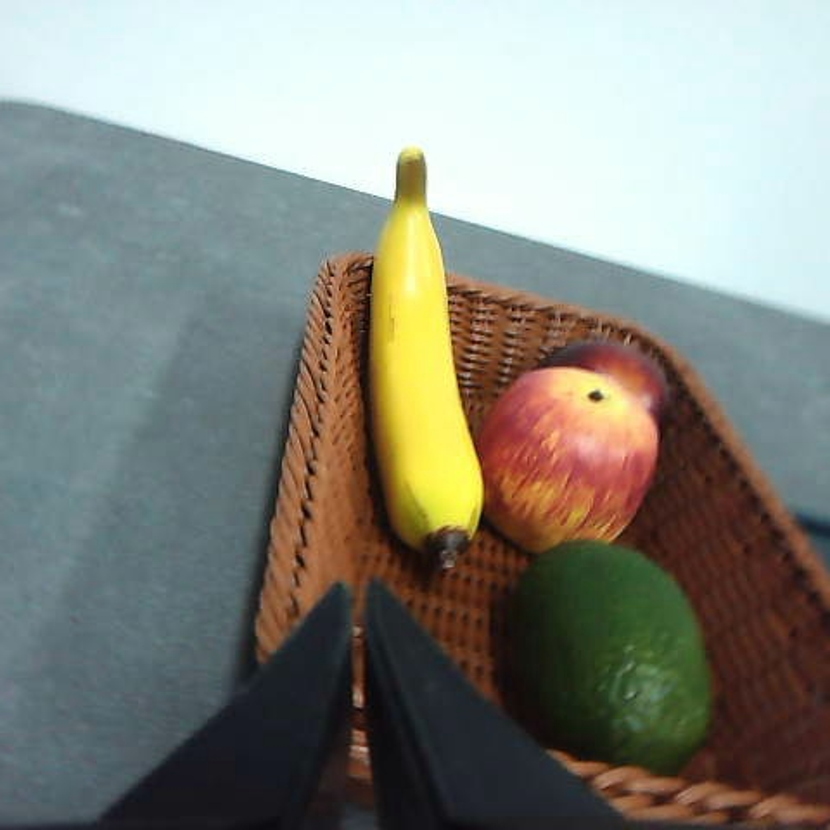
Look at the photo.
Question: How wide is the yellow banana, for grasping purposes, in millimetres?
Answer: 38 mm

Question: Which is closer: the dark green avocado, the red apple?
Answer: the dark green avocado

